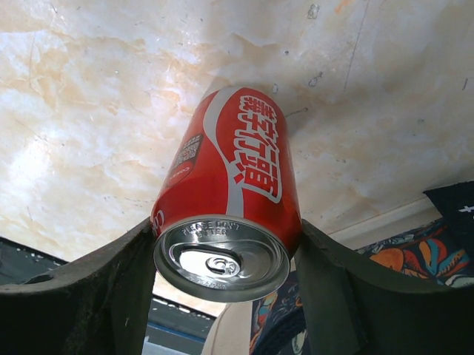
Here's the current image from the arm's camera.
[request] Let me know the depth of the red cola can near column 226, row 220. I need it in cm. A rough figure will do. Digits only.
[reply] 10
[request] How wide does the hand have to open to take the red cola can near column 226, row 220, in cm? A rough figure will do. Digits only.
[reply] 6
